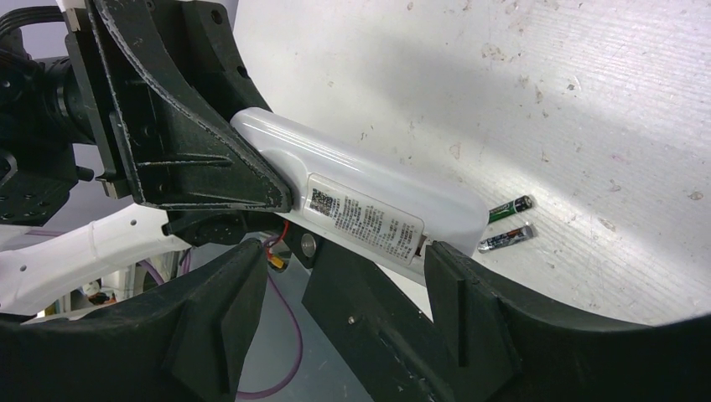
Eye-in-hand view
Suppose the picture is reflected across a vertical line. Would the green battery at (516, 205) then sit to the left or right of the barcode label at (341, 209)?
Left.
If the gripper and the green battery at (516, 205) were listed in the camera's left-to-right order, would the green battery at (516, 205) come first?
No.
Would the lens need a longer focus distance for the barcode label at (341, 209) than for the green battery at (516, 205)?
No.
